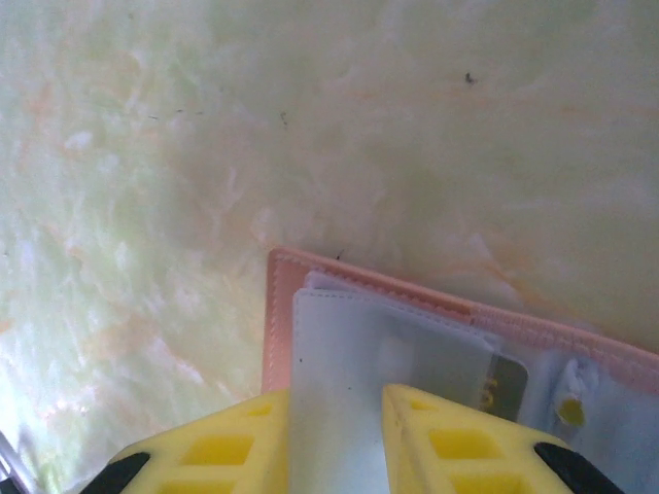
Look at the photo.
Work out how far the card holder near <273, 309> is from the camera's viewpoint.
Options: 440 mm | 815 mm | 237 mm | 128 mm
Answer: 128 mm
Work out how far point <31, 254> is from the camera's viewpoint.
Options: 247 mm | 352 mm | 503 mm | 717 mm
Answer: 247 mm
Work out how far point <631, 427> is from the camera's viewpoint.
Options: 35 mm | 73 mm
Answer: 73 mm
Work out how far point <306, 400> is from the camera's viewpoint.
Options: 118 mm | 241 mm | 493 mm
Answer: 118 mm
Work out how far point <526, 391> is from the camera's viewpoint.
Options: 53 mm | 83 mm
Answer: 83 mm
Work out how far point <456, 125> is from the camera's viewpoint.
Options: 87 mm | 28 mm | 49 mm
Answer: 87 mm
